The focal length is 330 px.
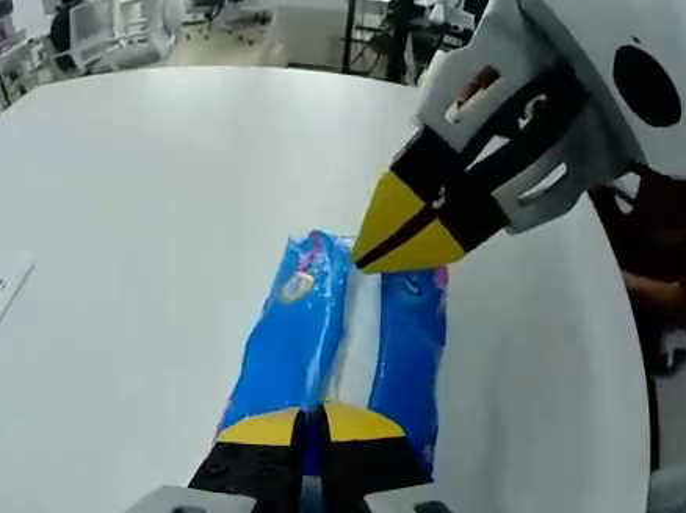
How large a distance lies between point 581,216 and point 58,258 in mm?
544

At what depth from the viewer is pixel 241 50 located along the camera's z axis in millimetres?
2758

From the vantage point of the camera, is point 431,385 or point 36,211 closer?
point 431,385

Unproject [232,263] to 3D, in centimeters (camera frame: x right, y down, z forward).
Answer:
(-7.8, 0.5, 22.6)

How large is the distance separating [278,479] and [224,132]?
34.9 centimetres

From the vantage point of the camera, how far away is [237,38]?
3.048 m

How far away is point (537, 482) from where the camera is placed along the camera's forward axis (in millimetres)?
148

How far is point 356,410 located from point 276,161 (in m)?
0.258

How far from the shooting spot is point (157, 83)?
0.426 meters

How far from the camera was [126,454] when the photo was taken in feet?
0.436

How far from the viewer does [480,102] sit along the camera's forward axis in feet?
0.331

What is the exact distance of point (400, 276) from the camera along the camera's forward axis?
153 millimetres

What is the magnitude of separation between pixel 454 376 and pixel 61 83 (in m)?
0.903

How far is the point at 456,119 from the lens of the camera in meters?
0.107

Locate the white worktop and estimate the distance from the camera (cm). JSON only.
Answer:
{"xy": [101, 246], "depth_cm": 21.9}

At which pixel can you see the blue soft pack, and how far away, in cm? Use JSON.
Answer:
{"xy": [320, 330], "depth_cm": 13.1}

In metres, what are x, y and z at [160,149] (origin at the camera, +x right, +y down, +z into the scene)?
(-0.194, -0.118, 0.307)

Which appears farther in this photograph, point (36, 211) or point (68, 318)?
point (36, 211)

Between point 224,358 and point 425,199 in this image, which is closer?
point 425,199
